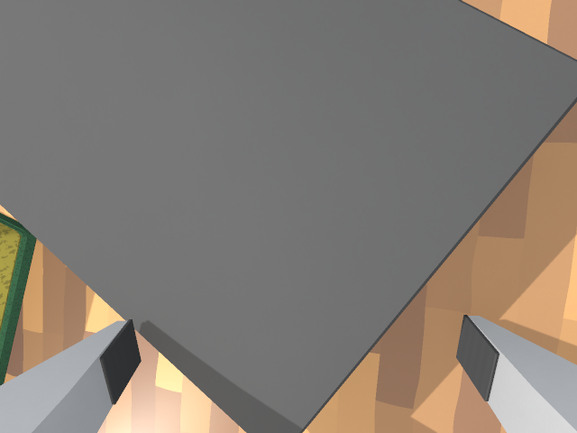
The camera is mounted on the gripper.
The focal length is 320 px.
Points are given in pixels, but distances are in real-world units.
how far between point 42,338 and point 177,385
7.0 cm

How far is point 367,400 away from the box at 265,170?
8.4 cm

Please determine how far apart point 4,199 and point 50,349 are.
7.7 cm

